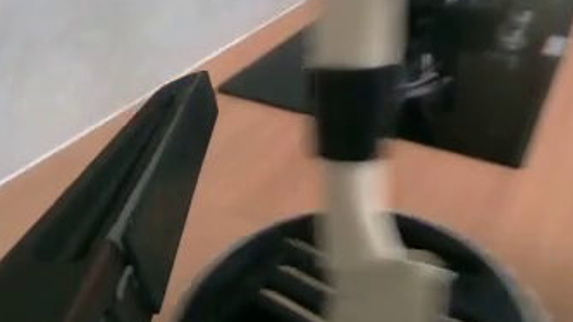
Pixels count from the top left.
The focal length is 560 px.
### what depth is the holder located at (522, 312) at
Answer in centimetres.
22.0 centimetres.

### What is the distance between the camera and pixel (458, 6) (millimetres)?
871 millimetres.

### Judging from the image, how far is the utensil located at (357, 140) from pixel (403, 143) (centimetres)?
45.2 centimetres.

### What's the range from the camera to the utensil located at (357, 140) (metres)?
0.199 metres.

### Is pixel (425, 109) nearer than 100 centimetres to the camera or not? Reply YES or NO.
YES.

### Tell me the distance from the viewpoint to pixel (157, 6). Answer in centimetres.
73.0 centimetres.

